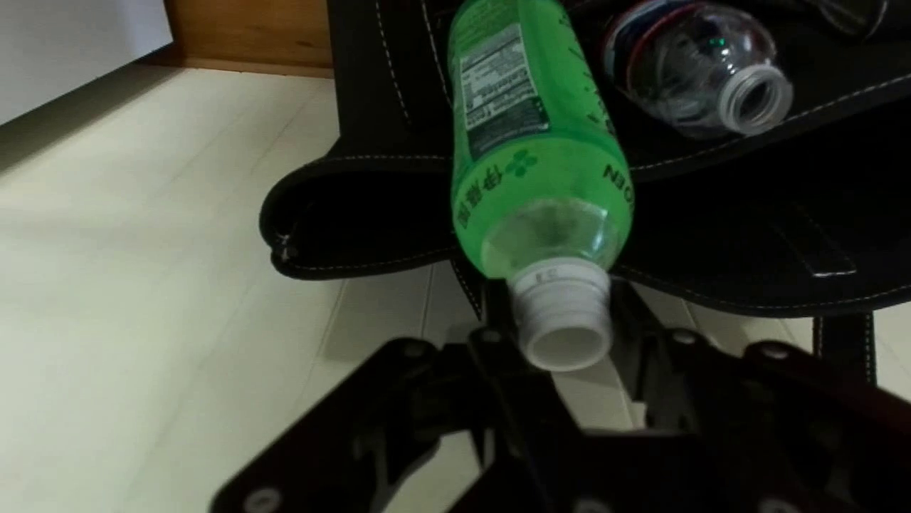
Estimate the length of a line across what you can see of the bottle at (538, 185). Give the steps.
Actual size ≈ 6.2 cm
Edges: (451, 187), (631, 183)
Size in pixels = √((631 − 451)² + (187 − 183)²) = 180 px
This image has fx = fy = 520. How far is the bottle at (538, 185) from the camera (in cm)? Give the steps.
Distance = focal length × actual size / size in pixels = 520 × 6.2 / 180 = 17.9 cm
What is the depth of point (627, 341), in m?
0.14
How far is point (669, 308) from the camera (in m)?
0.50
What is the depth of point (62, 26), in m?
0.71
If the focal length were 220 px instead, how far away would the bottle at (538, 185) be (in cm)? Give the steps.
Distance = focal length × actual size / size in pixels = 220 × 6.2 / 180 = 7.6 cm
